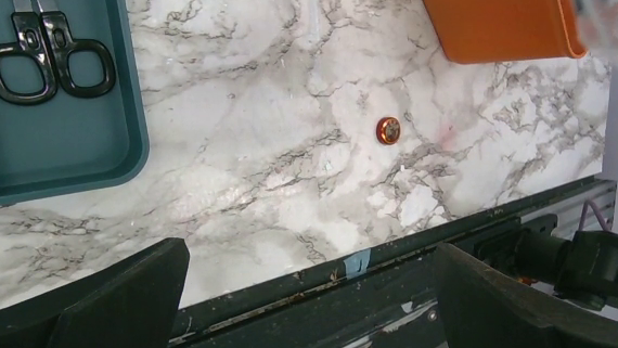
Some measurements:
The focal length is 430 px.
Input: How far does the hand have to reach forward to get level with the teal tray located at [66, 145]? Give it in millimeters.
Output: 103 millimeters ahead.
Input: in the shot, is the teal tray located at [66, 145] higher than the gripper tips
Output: Yes.
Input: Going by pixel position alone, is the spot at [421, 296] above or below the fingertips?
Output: The spot at [421, 296] appears below the fingertips in the shot.
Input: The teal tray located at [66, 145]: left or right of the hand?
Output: Left, no doubt.
